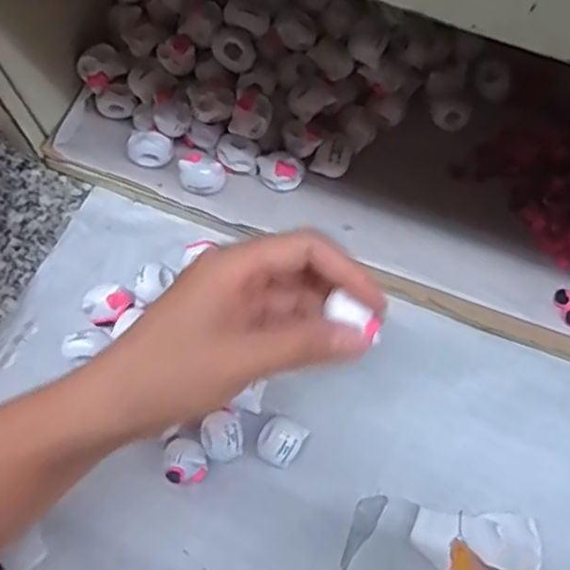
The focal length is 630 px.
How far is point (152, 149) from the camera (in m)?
0.361
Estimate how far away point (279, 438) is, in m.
0.319
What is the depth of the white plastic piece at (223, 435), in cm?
32.7
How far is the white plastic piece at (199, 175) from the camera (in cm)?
36.4
